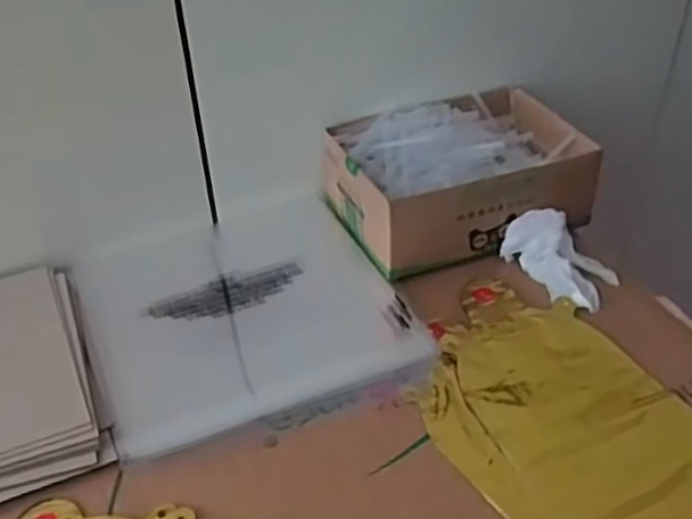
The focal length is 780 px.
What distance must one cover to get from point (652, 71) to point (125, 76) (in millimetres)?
519

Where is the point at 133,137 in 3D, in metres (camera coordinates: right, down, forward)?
(-0.203, -0.117, 0.750)

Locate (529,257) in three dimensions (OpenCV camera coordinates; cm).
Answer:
(13.9, -0.1, 59.1)

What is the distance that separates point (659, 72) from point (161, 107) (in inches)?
19.46

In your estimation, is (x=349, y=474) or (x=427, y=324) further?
(x=427, y=324)

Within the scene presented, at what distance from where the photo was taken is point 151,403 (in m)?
0.699

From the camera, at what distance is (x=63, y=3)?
0.725 meters

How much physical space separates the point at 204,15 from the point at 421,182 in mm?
288

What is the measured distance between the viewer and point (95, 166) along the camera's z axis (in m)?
0.733

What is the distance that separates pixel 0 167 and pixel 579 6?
1.906ft

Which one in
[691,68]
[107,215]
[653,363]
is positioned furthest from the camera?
[691,68]

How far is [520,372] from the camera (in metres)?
0.516

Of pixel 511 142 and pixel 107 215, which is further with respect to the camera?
pixel 107 215

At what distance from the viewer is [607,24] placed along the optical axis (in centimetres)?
79.0

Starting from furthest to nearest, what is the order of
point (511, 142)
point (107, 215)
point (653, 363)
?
point (107, 215) > point (511, 142) > point (653, 363)

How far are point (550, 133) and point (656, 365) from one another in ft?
0.716

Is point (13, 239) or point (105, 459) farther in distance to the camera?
point (13, 239)

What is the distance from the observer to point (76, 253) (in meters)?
0.709

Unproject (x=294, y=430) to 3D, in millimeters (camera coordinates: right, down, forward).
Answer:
(-32, 106, 483)

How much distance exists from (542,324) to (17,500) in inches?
13.84

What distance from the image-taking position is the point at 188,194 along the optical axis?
2.465 feet

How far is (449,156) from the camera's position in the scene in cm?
58.9

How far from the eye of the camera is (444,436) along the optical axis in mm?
479
